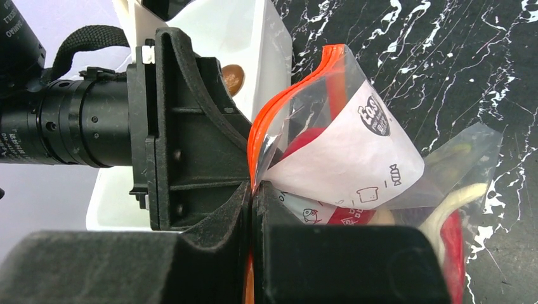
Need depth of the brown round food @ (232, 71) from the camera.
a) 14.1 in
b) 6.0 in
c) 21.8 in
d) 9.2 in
c
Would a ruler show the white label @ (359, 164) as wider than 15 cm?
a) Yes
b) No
b
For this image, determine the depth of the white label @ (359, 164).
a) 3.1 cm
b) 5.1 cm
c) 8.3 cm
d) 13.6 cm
d
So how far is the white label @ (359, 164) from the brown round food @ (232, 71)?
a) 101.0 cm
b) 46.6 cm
b
